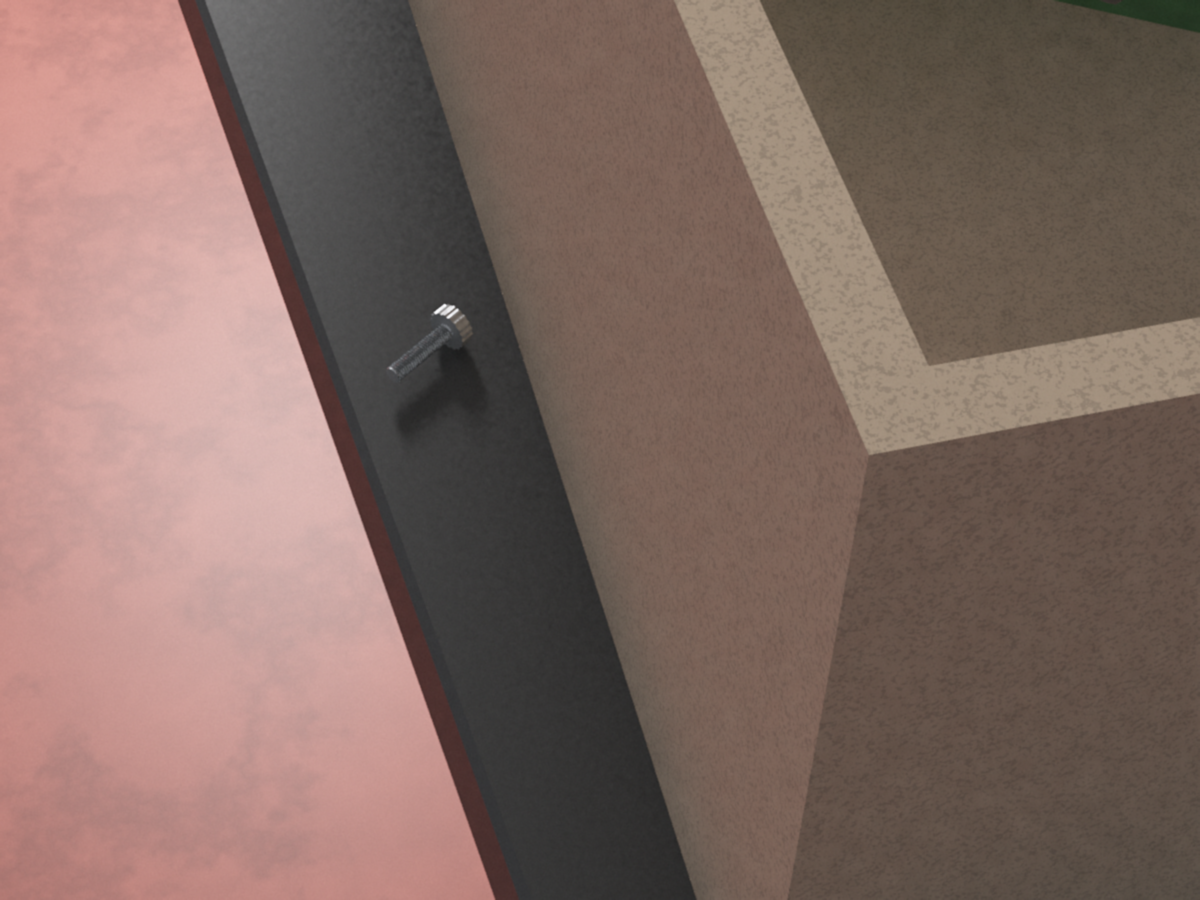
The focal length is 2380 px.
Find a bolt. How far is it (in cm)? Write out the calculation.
Pixel: (442, 334)
Endpoints: (390, 377), (464, 316)
Size in pixels = √((464 − 390)² + (377 − 316)²) = 96 px
Physical size ≈ 2.1 cm
Distance = focal length × physical size / size in pixels = 2380 × 2.1 / 96 = 52.1 cm
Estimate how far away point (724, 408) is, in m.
0.348
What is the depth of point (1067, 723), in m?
0.345
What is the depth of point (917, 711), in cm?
33.1
